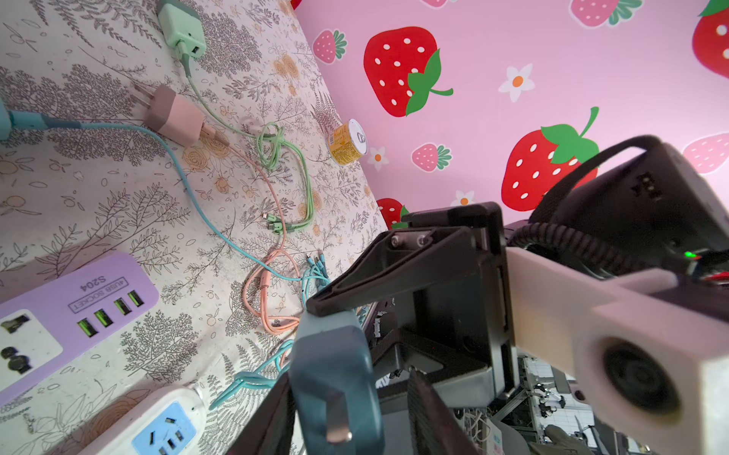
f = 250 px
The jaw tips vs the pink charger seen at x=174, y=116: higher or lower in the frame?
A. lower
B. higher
A
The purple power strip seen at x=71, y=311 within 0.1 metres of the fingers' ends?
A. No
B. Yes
A
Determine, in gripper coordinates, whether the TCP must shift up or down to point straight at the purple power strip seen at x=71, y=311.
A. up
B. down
B
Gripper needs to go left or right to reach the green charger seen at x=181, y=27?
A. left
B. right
A
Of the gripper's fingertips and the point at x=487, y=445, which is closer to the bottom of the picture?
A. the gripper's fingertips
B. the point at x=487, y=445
B
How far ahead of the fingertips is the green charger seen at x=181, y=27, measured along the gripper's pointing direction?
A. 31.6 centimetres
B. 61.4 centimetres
A
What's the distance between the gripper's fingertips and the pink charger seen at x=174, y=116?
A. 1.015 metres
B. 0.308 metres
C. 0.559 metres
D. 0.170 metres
B
